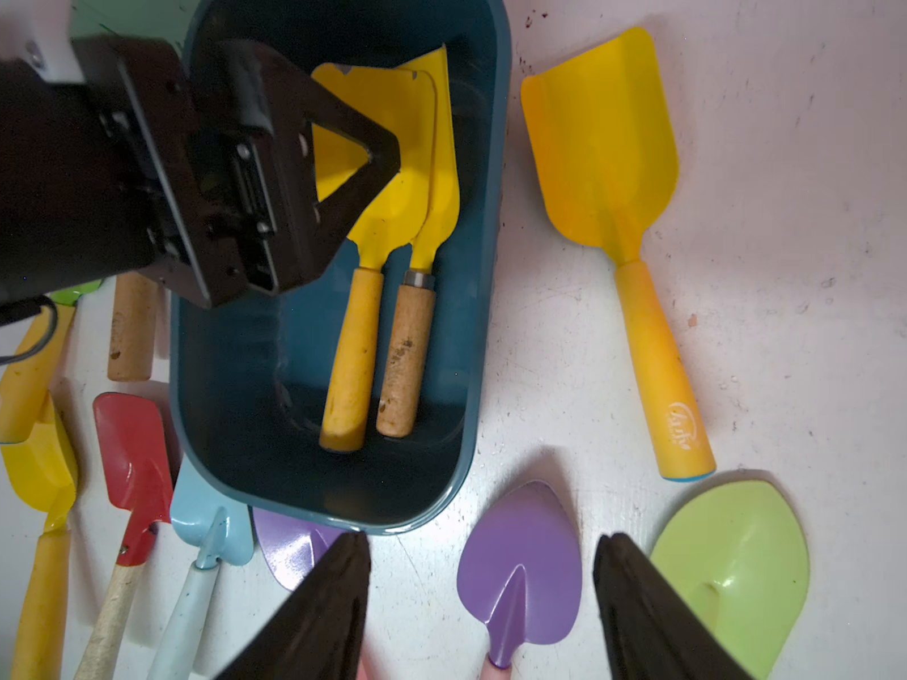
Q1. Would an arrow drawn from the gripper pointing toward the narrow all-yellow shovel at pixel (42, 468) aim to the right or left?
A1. left

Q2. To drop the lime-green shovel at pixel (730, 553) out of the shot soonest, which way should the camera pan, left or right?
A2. left

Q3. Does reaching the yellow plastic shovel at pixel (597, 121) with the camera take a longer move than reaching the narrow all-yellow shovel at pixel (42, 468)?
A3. no

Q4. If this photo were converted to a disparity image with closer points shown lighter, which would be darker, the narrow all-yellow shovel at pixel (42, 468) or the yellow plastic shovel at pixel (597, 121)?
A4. the narrow all-yellow shovel

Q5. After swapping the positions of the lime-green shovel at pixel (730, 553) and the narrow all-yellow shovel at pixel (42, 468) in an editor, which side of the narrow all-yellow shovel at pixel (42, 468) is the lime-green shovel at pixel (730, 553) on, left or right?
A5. left

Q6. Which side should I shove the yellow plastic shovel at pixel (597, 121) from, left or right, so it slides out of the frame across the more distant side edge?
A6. right

